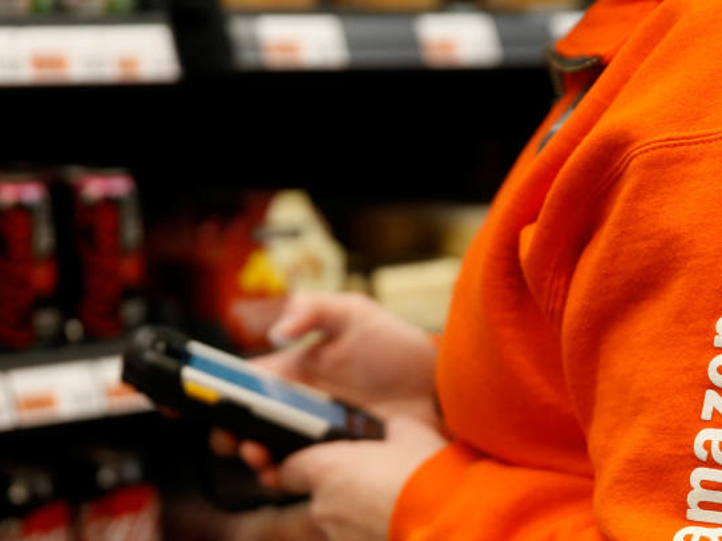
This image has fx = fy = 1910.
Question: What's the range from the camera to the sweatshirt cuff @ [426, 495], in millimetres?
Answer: 1060 millimetres

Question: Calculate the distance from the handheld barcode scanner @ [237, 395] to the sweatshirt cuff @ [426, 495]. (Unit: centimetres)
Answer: 19.7 centimetres

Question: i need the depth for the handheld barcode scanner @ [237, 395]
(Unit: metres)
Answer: 1.204 metres

